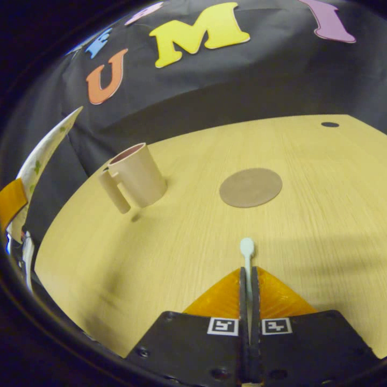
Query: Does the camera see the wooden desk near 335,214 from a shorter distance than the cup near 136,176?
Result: yep
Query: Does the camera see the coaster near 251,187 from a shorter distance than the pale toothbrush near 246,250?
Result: nope
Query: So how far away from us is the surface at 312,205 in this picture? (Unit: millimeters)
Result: Along the camera's viewing axis, the surface at 312,205 is 154 mm out.
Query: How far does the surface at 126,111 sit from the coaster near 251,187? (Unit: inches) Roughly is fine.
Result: Between the coaster near 251,187 and the surface at 126,111, the distance is 26 in.
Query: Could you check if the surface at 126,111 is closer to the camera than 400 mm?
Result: nope
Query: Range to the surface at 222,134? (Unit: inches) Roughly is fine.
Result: From where the picture was taken, the surface at 222,134 is about 19 in away.
